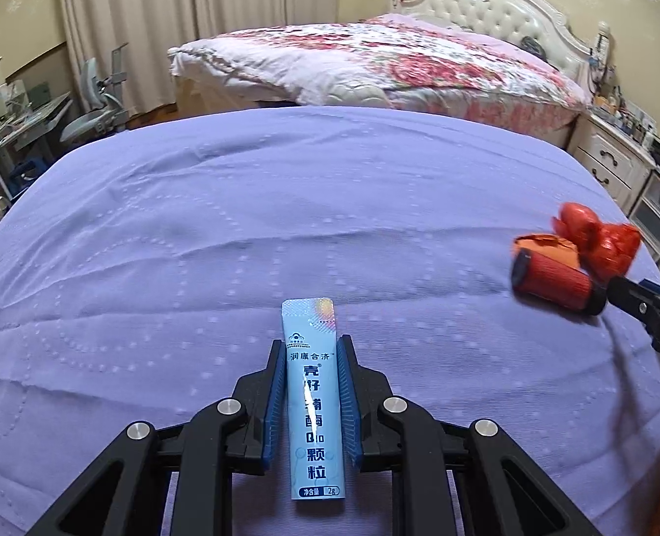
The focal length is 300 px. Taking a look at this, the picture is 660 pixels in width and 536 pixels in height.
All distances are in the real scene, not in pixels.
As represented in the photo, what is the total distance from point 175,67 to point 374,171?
175.4 cm

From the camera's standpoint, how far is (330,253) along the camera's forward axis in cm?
16.3

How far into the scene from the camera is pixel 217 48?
75.3cm

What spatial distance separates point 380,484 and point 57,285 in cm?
22.1

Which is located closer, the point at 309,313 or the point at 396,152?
the point at 309,313

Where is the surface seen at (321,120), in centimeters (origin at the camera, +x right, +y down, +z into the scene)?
(-0.7, -15.1, 28.2)

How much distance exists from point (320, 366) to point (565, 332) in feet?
0.459

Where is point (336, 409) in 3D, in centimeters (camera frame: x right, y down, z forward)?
(0.3, 5.2, 10.2)

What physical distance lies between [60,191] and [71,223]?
10.3 cm

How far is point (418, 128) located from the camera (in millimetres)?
280

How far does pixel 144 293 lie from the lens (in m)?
0.142

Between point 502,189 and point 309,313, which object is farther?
point 502,189

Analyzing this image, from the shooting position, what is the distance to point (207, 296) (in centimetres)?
14.3

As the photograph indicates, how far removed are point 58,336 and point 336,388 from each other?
0.527 ft

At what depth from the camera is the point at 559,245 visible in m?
0.157

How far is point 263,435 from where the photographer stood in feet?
0.220

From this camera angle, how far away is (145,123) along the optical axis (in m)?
1.998

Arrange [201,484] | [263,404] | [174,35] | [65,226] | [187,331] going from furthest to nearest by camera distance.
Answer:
[174,35]
[65,226]
[187,331]
[263,404]
[201,484]

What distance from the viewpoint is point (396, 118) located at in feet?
0.967

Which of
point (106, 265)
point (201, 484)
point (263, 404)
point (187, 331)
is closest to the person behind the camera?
point (201, 484)

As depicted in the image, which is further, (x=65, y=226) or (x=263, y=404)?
(x=65, y=226)

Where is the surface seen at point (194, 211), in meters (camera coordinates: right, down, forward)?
(-0.091, -0.039, 0.187)

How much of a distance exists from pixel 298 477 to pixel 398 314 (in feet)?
0.281
